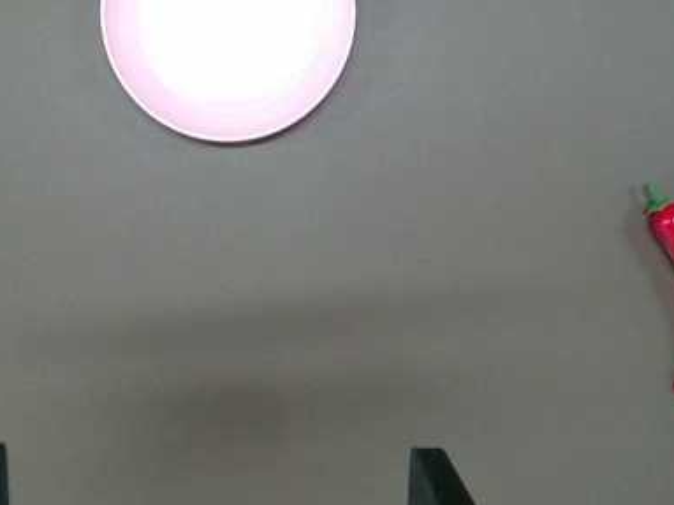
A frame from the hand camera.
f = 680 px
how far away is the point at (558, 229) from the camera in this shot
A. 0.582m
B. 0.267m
A
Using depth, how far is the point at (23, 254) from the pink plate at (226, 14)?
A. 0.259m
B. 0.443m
A
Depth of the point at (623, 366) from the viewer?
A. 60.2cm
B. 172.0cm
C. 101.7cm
A
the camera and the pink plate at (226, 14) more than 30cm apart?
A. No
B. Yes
B
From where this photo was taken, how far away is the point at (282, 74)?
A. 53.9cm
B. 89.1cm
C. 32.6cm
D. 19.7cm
A
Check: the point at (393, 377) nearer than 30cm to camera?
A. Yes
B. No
B
